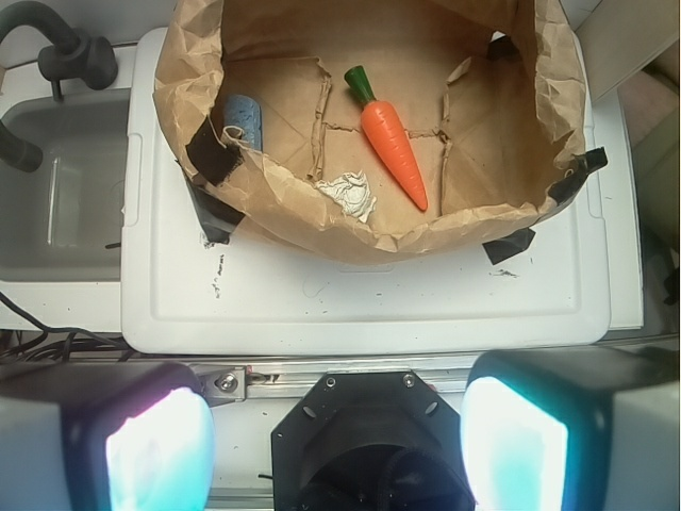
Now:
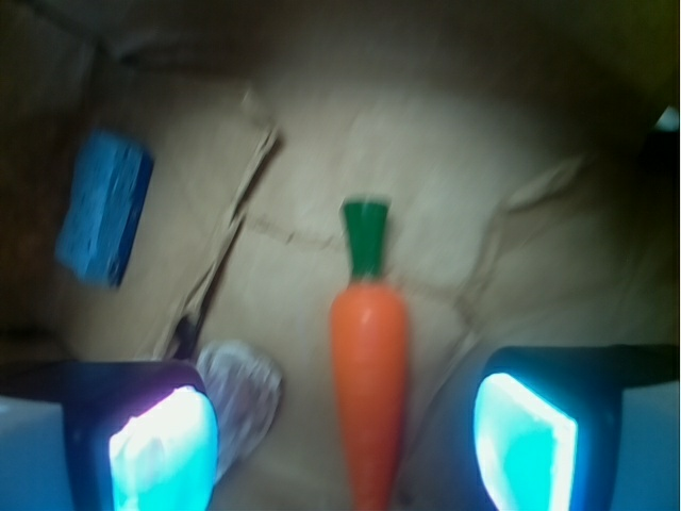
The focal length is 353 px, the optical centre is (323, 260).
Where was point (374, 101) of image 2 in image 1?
[371, 57]
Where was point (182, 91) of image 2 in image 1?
[265, 70]
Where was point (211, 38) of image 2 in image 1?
[279, 39]
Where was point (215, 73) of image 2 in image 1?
[283, 58]
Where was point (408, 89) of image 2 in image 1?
[386, 49]
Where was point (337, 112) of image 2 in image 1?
[355, 65]
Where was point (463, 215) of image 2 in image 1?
[427, 97]
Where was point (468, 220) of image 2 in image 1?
[430, 99]
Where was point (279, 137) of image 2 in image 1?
[329, 83]
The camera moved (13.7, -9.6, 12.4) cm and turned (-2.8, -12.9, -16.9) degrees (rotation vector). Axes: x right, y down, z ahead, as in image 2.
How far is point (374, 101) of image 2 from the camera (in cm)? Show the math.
Same point in image 1: (371, 57)
Lens distortion: small
With the camera's turn undone = (371, 57) rotated by (2.8, 12.9, 16.9) degrees = (526, 54)
Disparity in x = 526 - 374 = 152 px
Pixels from centre = 526 - 323 = 203 px
Depth = (focal length · move right - pixels from centre · move ahead) / disparity = (353 · 13.7 - 203 · 12.4) / 152 = (4836.1 - 2517.2) / 152 = 2318.9 / 152 = 15.3 cm
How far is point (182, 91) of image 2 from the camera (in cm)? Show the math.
Same point in image 1: (265, 70)
Lens distortion: small
With the camera's turn undone = (265, 70) rotated by (2.8, 12.9, 16.9) degrees = (406, 49)
Disparity in x = 406 - 182 = 224 px
Pixels from centre = 406 - 323 = 83 px
Depth = (focal length · move right - pixels from centre · move ahead) / disparity = (353 · 13.7 - 83 · 12.4) / 224 = (4836.1 - 1029.2) / 224 = 3806.9 / 224 = 17.0 cm
